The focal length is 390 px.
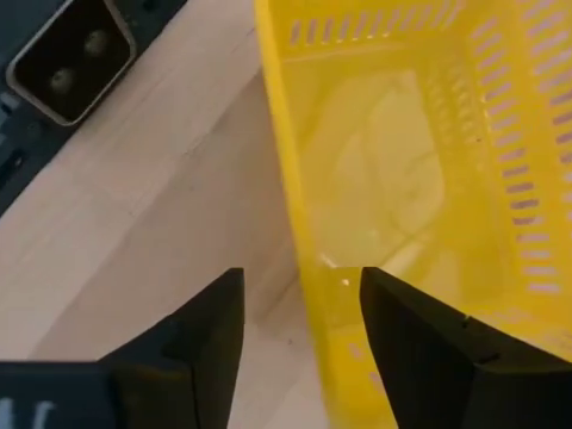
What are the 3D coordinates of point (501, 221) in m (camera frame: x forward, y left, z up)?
(0.172, -0.093, -0.003)

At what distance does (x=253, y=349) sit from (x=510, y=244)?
11.9 centimetres

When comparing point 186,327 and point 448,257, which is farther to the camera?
point 448,257

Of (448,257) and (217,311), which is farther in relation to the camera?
(448,257)

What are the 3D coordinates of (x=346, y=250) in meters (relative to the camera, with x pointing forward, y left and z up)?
(0.165, -0.025, -0.015)

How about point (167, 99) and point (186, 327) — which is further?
point (167, 99)

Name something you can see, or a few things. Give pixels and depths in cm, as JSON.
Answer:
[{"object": "yellow basket", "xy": [454, 179], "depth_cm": 17.3}]

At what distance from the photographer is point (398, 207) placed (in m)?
0.170

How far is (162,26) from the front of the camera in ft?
0.550

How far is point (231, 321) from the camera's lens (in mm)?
81

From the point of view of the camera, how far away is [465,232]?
171 millimetres

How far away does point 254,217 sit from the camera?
16.4cm

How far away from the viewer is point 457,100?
17.4 cm

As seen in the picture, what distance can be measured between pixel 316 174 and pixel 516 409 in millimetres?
124

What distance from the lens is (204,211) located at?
16.2 cm

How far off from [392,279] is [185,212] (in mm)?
96

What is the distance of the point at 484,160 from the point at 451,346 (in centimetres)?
13.2

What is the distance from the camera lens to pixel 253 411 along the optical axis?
156mm
